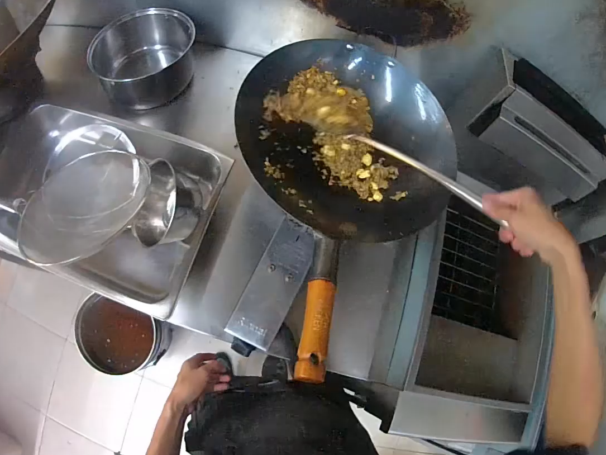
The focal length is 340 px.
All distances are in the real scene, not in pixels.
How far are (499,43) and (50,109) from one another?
102.2 cm

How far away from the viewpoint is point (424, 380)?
79.0 cm

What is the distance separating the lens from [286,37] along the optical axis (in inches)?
29.22

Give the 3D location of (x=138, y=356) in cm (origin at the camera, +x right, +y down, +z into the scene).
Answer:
(-52.5, 40.9, 95.1)

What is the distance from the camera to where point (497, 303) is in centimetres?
89.5

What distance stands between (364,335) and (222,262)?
1.124ft

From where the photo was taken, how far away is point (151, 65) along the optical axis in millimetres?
749

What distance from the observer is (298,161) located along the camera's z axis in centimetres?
59.7

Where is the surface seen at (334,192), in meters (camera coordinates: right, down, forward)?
(0.054, -0.061, 0.593)

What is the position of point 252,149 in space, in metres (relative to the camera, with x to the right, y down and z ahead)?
(-0.080, -0.125, 0.536)

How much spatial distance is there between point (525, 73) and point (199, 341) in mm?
1522

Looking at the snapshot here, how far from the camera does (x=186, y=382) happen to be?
46.3 cm

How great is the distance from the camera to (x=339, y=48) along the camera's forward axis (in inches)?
23.76

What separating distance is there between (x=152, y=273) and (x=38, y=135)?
1.473ft

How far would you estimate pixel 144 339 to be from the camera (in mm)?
982

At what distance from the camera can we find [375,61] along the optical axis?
0.615m
